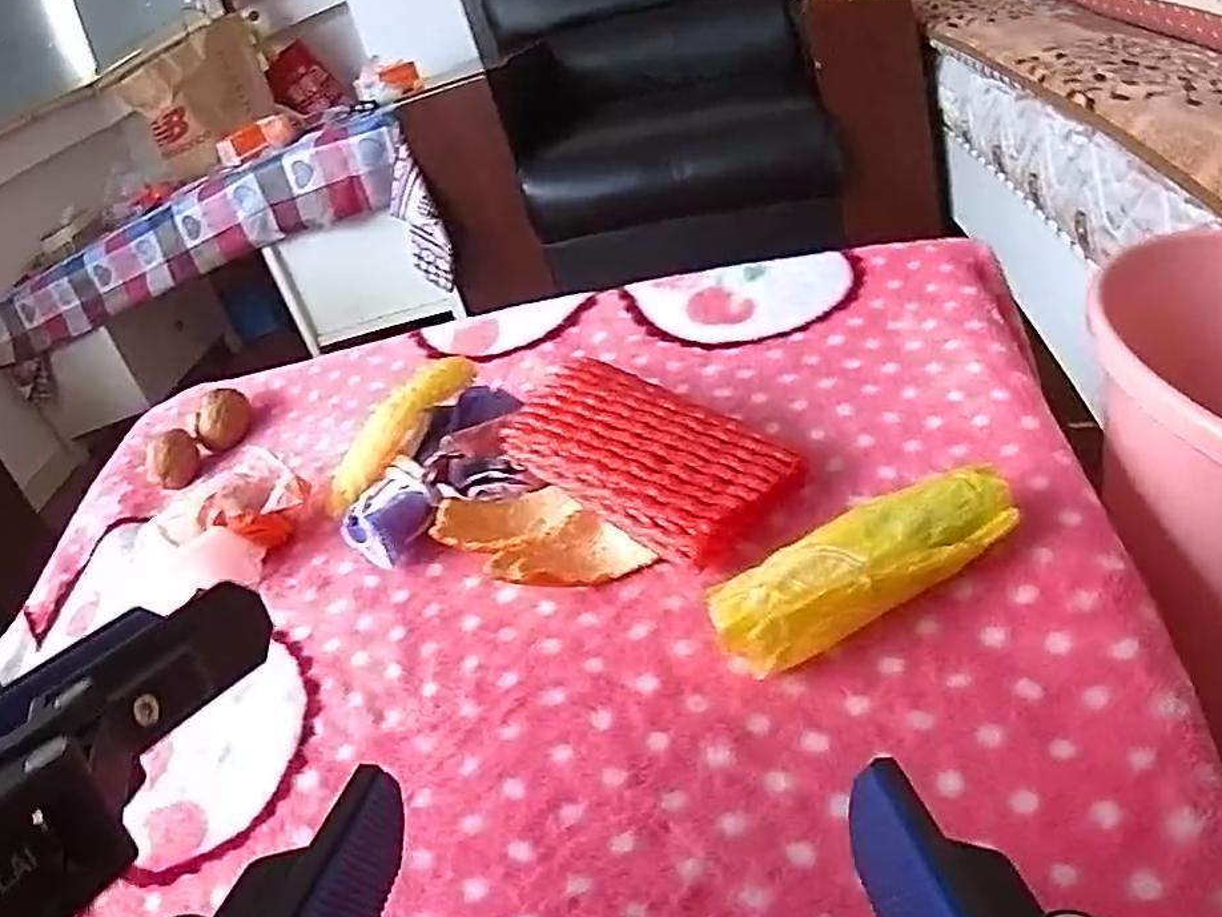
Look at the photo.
Operator: If the arm reached for the image centre instead of the yellow wrapper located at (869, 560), which way would it need to shift to reach the yellow wrapper, right or left?
Robot: right
Operator: If the camera turned away from the yellow wrapper by mistake, from which edge of the view would the yellow wrapper leave, left or right?
Robot: right
